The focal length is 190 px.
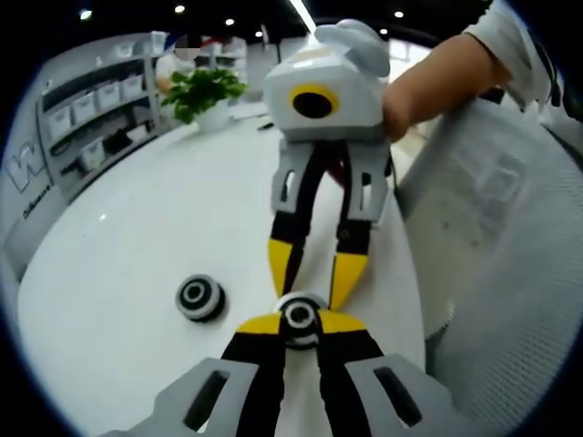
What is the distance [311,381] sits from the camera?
3.90 inches

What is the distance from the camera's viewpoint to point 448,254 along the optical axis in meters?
1.066

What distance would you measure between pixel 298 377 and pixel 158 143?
3.727 feet

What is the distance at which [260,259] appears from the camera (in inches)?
7.35

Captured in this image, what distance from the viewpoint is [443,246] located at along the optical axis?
1122 millimetres

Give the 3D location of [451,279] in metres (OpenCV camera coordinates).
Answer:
(1.016, 0.366, 0.929)

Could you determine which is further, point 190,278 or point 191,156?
point 191,156

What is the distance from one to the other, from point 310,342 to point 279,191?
0.116 meters

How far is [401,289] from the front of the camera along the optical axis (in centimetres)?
14.9

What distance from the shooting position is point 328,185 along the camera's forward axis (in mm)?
287

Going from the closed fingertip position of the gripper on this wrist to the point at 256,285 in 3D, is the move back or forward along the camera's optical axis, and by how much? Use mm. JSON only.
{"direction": "forward", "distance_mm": 48}

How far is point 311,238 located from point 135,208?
348mm

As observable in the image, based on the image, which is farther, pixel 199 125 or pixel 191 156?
pixel 199 125

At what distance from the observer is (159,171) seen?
41.8 centimetres

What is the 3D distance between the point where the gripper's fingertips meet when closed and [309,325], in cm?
1.2

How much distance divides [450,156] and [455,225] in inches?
61.98

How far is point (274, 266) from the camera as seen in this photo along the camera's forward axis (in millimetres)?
144

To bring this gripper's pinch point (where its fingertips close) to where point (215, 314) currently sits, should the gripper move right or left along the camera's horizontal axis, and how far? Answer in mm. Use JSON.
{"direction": "left", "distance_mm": 69}

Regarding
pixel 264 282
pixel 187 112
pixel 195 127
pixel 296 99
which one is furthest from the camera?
pixel 195 127

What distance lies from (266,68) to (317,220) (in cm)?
463.2

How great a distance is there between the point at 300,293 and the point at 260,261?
2.44 inches

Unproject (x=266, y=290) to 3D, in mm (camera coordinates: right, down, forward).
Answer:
(-26, 59, 159)

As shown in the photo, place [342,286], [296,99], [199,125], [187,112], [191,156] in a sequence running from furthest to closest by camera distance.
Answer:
[199,125] > [187,112] > [191,156] > [342,286] > [296,99]

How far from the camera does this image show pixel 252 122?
738mm

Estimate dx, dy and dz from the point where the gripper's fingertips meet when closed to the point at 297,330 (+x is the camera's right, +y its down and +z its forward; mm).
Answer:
(-3, 14, 0)

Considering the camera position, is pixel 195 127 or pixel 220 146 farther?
pixel 195 127

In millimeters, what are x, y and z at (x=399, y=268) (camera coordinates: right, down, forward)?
(101, 44, 167)
